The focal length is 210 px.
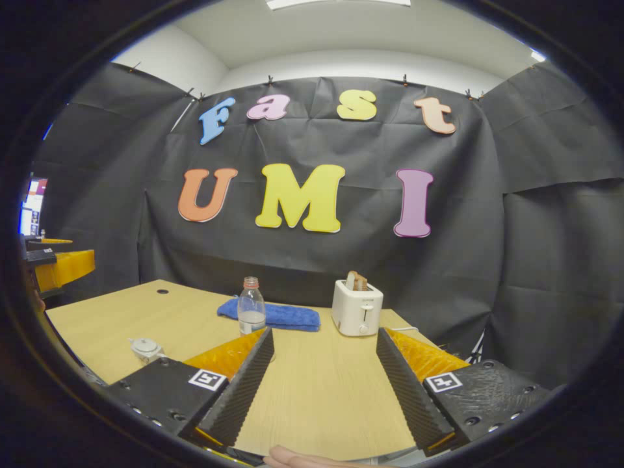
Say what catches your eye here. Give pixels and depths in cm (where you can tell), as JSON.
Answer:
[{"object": "teapot", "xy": [145, 348]}, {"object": "bottle", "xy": [251, 307], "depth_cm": 38.3}, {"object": "blue cloth", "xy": [279, 316], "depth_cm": 64.4}]

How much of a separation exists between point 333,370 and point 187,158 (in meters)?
1.301

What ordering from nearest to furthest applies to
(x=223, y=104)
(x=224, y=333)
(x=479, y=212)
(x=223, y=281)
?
1. (x=224, y=333)
2. (x=479, y=212)
3. (x=223, y=281)
4. (x=223, y=104)

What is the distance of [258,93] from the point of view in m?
0.943

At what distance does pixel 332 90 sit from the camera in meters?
0.866

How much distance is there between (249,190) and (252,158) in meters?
0.185

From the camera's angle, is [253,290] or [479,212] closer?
[253,290]

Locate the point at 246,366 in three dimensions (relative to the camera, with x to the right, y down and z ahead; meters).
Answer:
(-0.038, 0.082, 0.088)

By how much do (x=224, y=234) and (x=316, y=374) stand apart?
2.399 feet

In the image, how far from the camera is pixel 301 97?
0.899 metres

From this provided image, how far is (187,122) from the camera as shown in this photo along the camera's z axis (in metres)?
1.010

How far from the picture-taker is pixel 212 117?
3.246 ft

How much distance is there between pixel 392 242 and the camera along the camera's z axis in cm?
76.4

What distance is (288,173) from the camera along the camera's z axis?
2.820 ft

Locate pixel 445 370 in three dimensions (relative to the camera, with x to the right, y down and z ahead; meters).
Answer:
(0.068, 0.081, 0.068)

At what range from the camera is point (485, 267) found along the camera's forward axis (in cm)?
62.1

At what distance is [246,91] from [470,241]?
1.527m

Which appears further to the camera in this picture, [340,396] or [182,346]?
[182,346]
